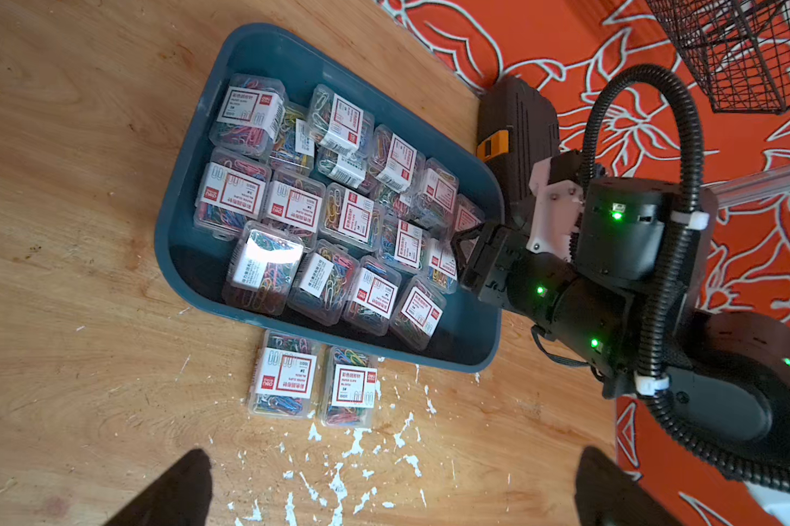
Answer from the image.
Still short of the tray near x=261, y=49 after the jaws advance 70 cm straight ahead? No.
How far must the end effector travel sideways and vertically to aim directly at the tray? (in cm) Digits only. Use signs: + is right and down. (-12.0, -10.0)
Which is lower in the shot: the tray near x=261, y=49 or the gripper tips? The gripper tips.
